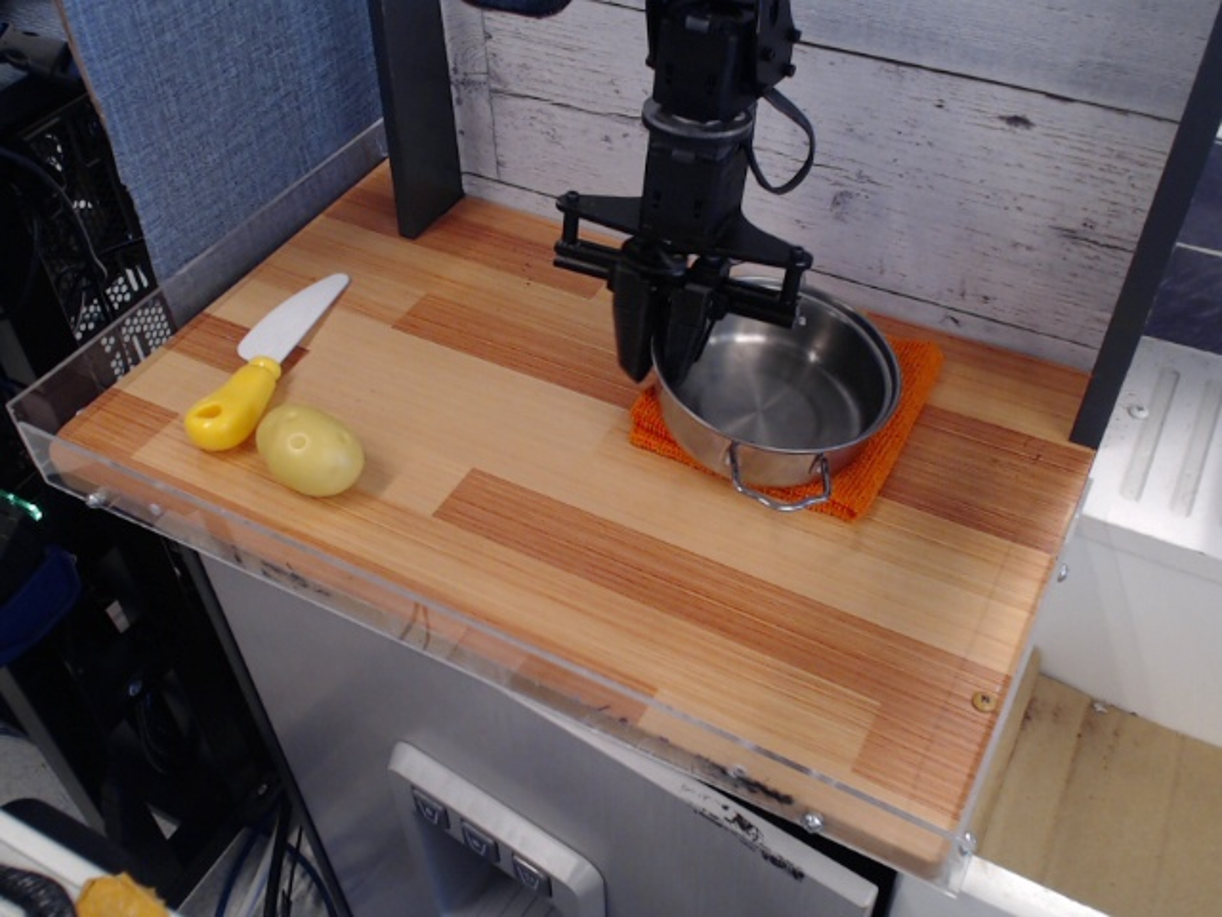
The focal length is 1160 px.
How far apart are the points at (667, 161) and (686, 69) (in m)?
0.034
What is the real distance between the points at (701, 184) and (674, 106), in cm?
2.9
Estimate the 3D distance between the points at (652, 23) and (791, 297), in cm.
11.1
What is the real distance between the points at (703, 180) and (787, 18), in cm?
6.1
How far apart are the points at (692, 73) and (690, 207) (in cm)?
4.8
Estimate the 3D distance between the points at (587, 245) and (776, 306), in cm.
8.0
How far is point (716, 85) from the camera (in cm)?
39.6
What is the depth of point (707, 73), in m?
0.395
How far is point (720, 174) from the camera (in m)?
0.416
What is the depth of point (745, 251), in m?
0.431
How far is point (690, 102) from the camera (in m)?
0.404
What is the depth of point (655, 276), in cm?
45.4
